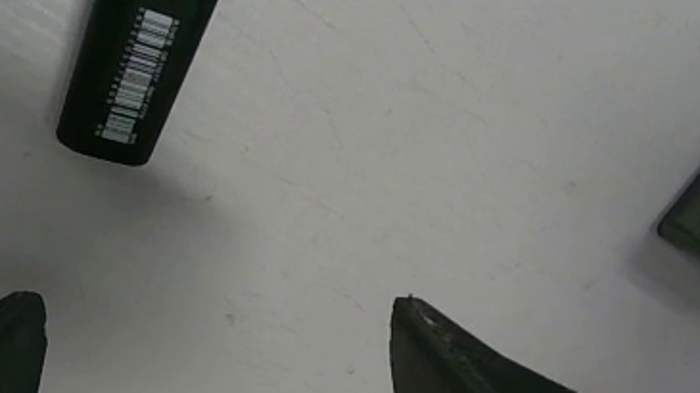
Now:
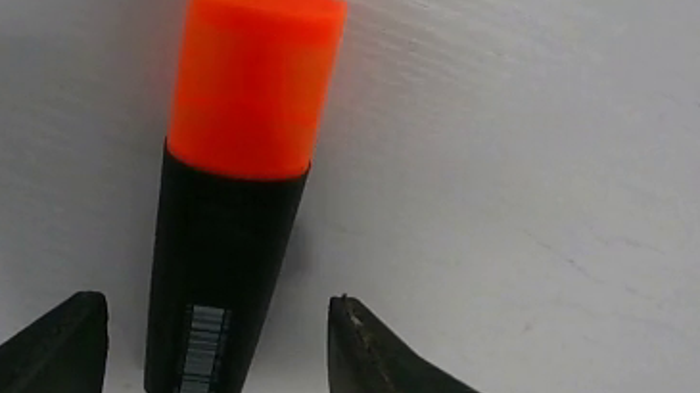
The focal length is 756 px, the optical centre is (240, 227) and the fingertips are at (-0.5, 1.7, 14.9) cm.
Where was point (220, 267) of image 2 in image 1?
out of view
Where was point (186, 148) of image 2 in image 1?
out of view
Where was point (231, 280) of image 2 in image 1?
out of view
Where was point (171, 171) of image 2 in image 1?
out of view
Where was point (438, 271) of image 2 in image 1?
[327, 35]
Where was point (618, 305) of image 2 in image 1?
[453, 93]
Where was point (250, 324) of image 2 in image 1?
[187, 47]
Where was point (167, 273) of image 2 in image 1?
out of view
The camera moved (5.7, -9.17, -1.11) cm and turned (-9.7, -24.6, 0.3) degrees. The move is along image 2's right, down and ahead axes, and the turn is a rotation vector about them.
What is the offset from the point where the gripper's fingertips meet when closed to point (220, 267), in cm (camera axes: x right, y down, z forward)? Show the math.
Match in image 1: out of view, so can't triangulate
Depth ≈ 15.2 cm
Right of the camera = (x - centre x) * depth / focal length = (220 - 240) * 15.2 / 756 = -0.4 cm
Down from the camera = (y - centre y) * depth / focal length = (267 - 227) * 15.2 / 756 = 0.8 cm
From the fingertips = (right, down, depth) - fingertips = (-0.4, 0.8, 15.2) - (-0.5, 1.7, 14.9) = (0.1, -0.9, 0.3) cm
Between the fingers? maybe
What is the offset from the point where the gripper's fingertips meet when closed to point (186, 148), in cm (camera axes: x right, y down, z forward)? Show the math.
Match in image 1: out of view, so can't triangulate
Depth ≈ 13.7 cm
Right of the camera = (x - centre x) * depth / focal length = (186 - 240) * 13.7 / 756 = -1.0 cm
Down from the camera = (y - centre y) * depth / focal length = (148 - 227) * 13.7 / 756 = -1.4 cm
From the fingertips = (right, down, depth) - fingertips = (-1.0, -1.4, 13.7) - (-0.5, 1.7, 14.9) = (-0.5, -3.1, -1.2) cm
Between the fingers? no
